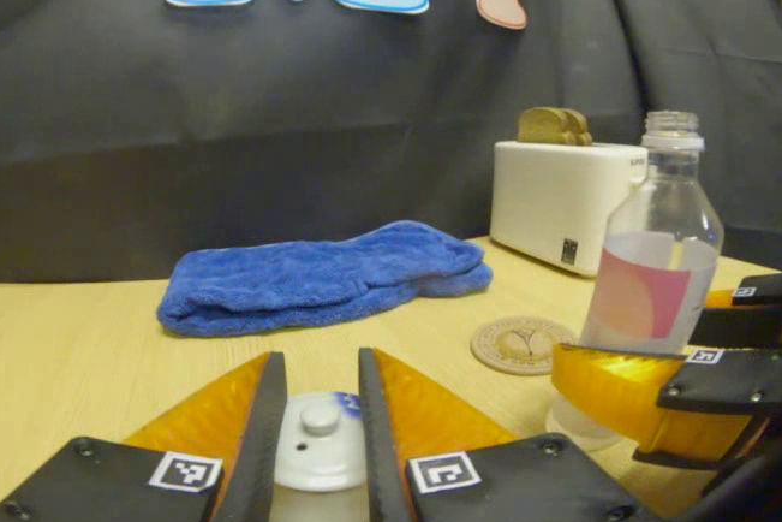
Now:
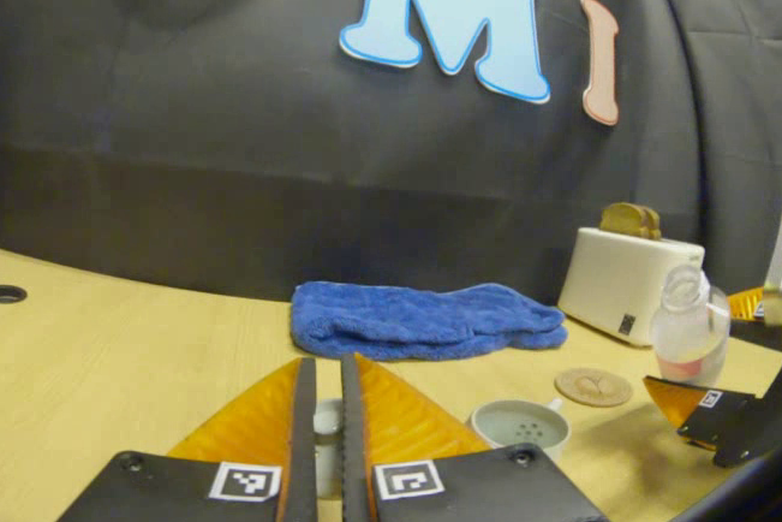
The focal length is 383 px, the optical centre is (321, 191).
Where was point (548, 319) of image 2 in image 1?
[462, 257]
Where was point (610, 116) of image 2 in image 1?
[516, 19]
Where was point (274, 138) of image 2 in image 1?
[114, 110]
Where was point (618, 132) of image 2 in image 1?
[528, 36]
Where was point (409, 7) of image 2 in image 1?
out of view
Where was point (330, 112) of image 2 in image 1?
[166, 69]
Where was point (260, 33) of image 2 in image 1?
[84, 7]
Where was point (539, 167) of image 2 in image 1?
[432, 85]
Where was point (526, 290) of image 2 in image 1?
[445, 223]
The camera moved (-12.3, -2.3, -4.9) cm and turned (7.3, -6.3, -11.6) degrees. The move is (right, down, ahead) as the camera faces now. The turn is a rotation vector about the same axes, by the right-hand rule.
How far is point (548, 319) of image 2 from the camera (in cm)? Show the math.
Same point in image 1: (462, 257)
Lens distortion: too large to triangulate
Depth by eye ≈ 42.4 cm
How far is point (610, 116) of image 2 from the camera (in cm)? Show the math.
Same point in image 1: (516, 19)
Lens distortion: too large to triangulate
Depth by eye ≈ 61.5 cm
